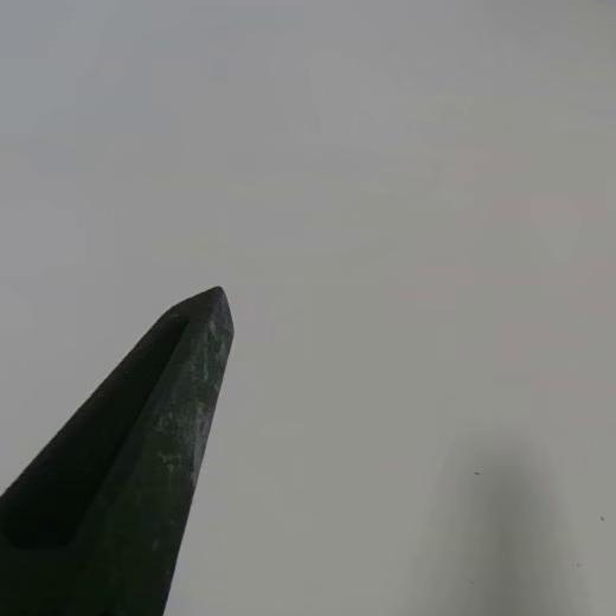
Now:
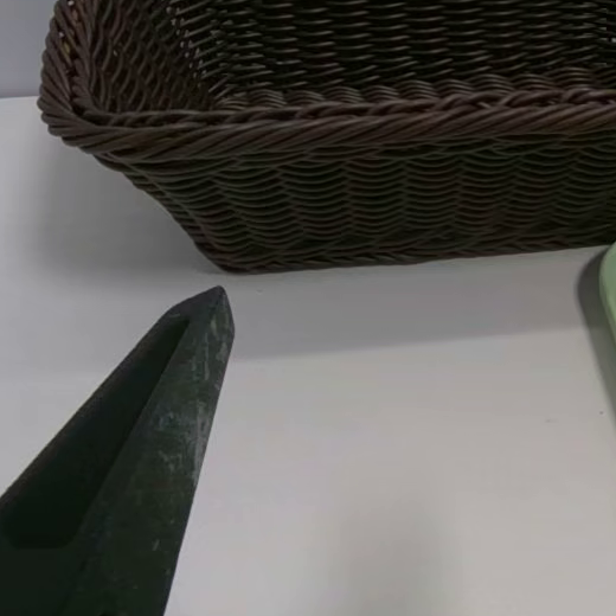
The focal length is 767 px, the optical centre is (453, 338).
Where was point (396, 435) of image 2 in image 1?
out of view
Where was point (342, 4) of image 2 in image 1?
out of view
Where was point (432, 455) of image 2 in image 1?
out of view
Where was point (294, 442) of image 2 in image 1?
out of view
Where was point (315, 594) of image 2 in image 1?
out of view
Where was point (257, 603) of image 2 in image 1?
out of view
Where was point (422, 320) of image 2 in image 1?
out of view
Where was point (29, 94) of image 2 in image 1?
out of view
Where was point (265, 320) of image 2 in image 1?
out of view
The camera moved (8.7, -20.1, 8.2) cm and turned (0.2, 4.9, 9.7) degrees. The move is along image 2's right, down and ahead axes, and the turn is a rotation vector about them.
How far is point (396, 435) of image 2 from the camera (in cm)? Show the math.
Same point in image 1: out of view, so can't triangulate
Depth: about 29.1 cm
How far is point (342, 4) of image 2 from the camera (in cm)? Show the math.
Same point in image 1: out of view, so can't triangulate
Depth: about 40.3 cm
